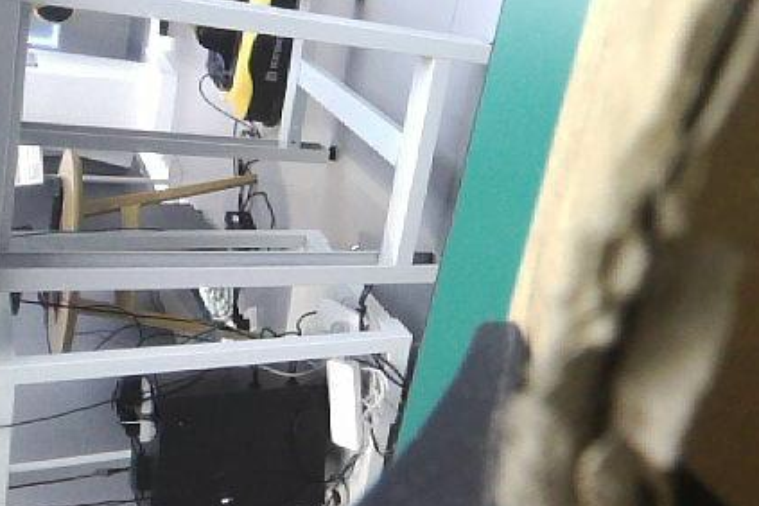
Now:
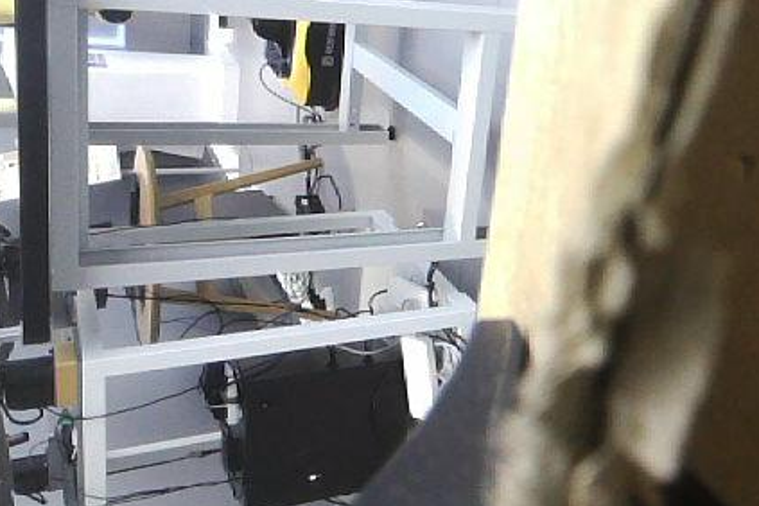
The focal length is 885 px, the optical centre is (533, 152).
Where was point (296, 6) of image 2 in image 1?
[244, 16]
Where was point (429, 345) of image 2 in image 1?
[357, 370]
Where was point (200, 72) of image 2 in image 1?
[135, 79]
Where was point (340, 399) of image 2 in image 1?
[259, 420]
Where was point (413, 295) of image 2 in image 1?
[343, 318]
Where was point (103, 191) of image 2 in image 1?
[23, 194]
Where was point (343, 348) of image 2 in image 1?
[267, 369]
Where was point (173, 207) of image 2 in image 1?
[97, 215]
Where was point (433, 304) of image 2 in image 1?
[363, 328]
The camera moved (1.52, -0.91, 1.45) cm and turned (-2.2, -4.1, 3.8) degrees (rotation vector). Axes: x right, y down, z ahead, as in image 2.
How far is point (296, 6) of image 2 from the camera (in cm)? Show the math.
In image 1: (244, 16)
Lens distortion: small
Corrected for the turn = (244, 16) rotated by (2.2, 4.1, -3.8) degrees = (302, 1)
Disparity in x = 302 - 296 = 6 px, too small to triangulate
Depth by eye ≈ 190.2 cm
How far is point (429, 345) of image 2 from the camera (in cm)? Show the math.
In image 1: (357, 370)
Lens distortion: small
Corrected for the turn = (357, 370) rotated by (2.2, 4.1, -3.8) degrees = (437, 341)
Disparity in x = 437 - 429 = 8 px, too small to triangulate
Depth by eye ≈ 224.3 cm
